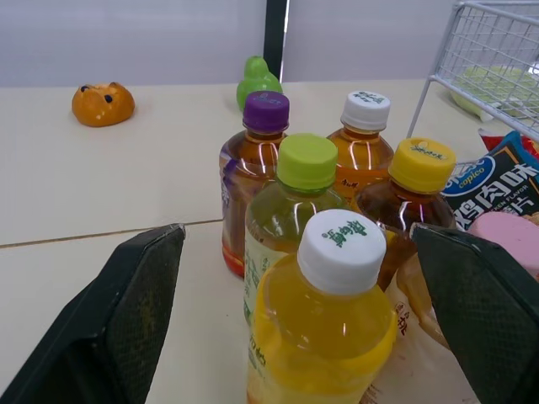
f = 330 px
> If a hook dragged the orange toy horizontally until it reached the nearer side edge of the picture, would it move right or left?
a) left
b) right
a) left
> Which edge of the photo, right or left, is the orange toy farther from?
a) left
b) right
b) right
> Which would a lidar pulse from the camera bounce back from sooner: the orange toy or the purple-cap bottle seen at (266,111)?
a) the purple-cap bottle
b) the orange toy
a) the purple-cap bottle
> A list sorted from nearest to farthest from the camera puts the orange toy before the purple-cap bottle seen at (266,111). Is that order correct or wrong?
a) correct
b) wrong
b) wrong
> Suppose a drawer is sized exactly for the orange toy. Could the purple-cap bottle seen at (266,111) go in it?
a) no
b) yes
b) yes
> Scanning the photo from top to bottom, which of the green-capped bottle seen at (280,212) or the orange toy would you reach first?
a) the green-capped bottle
b) the orange toy
b) the orange toy
